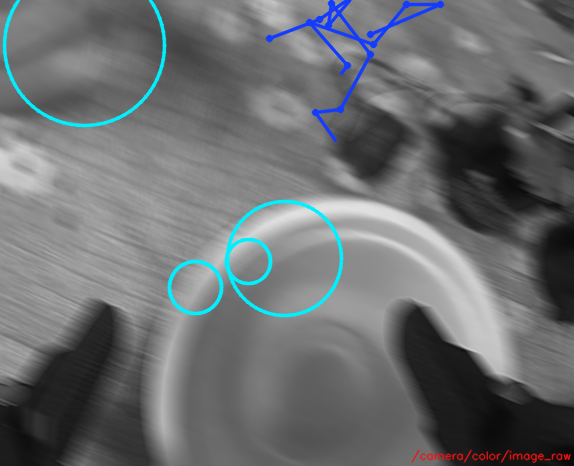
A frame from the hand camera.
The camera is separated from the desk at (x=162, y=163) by 158 mm.
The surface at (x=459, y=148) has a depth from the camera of 189 mm.
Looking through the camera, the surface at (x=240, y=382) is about 147 mm away.
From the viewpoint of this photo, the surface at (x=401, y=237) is 141 mm away.
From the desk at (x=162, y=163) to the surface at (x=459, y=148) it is 145 mm.
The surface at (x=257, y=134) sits 175 mm from the camera.
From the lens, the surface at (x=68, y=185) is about 143 mm away.
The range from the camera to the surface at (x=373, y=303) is 161 mm.
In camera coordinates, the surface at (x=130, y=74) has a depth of 161 mm.
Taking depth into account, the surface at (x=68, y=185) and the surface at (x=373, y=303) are 133 mm apart.
